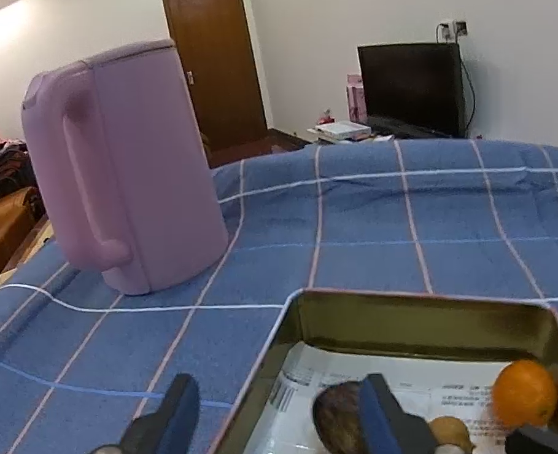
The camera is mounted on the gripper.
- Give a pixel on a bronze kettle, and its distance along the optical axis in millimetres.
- bronze kettle not found
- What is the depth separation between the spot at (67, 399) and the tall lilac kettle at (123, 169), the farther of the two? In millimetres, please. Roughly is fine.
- approx. 75 mm
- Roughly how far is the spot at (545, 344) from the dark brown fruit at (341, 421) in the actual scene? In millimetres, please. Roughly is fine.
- approx. 121 mm
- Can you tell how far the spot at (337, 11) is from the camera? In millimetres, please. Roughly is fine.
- approx. 2340 mm
